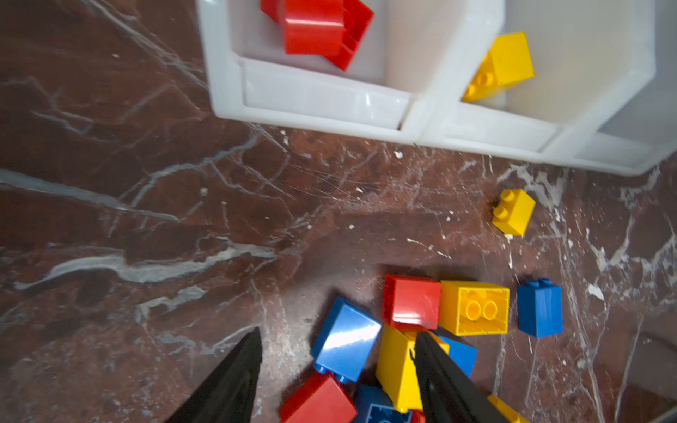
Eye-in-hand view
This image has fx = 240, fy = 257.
Question: If each object's y is its pixel distance from the top edge of the image, which is nearer zero, the red lego at (321, 403) or the blue lego at (349, 332)?
Answer: the blue lego

Question: Suppose a robot drags the yellow lego at (506, 68) a little to the left. Relative to the image, is that toward the centre or away from the centre?
Answer: toward the centre

Question: Suppose something hits the yellow lego at (506, 68) on the side opposite the blue lego at (349, 332). Does the yellow lego at (506, 68) move right or left in the image?
Answer: left

Question: If the image is rotated 180 degrees, which side of the yellow brick at (476, 303) does the blue lego at (349, 332) end up on: left or right?
Answer: right

Question: Trimming a strip off just one side edge, which side, left or right, would you crop to cut out the red lego at (321, 403) but keep the yellow brick at (476, 303)?
Answer: left

